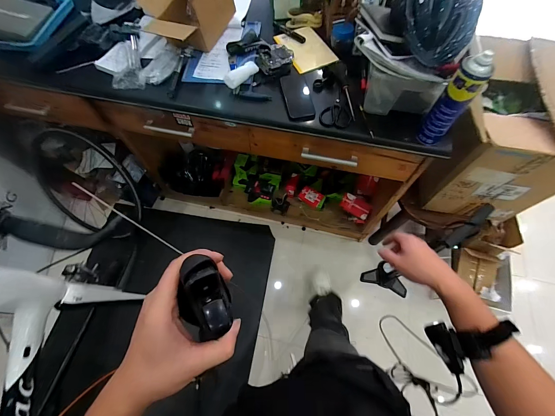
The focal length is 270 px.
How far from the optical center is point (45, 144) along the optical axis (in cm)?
127.2

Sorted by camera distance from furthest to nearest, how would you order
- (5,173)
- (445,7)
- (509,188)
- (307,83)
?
1. (5,173)
2. (509,188)
3. (307,83)
4. (445,7)

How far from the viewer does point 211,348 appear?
24.3cm

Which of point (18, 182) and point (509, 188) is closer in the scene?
point (509, 188)

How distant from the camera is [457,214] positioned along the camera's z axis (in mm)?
1102

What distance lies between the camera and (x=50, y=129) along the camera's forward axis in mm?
1272

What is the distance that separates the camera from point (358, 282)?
1.47 meters

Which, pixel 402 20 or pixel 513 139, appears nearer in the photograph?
pixel 402 20

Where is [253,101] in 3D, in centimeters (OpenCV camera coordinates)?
(-7.6, -34.2, 85.2)

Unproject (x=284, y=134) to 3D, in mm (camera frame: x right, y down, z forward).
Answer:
(24, -246, 882)

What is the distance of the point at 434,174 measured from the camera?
1.07 metres

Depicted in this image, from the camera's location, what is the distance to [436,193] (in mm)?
1072

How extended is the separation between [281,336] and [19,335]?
1072 millimetres

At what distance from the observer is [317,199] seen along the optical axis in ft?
4.69

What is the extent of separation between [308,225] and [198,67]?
3.179ft

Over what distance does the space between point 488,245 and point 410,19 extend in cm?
106.9

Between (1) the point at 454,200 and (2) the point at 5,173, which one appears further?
(2) the point at 5,173

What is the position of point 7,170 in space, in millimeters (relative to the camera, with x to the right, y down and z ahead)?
(-1367, -191, 1347)

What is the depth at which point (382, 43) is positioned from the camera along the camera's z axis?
26.26 inches

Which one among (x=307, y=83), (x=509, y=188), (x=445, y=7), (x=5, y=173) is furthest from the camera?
(x=5, y=173)

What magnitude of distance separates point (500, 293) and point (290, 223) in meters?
1.07

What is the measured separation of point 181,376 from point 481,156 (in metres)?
1.00

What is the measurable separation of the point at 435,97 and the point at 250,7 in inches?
32.30
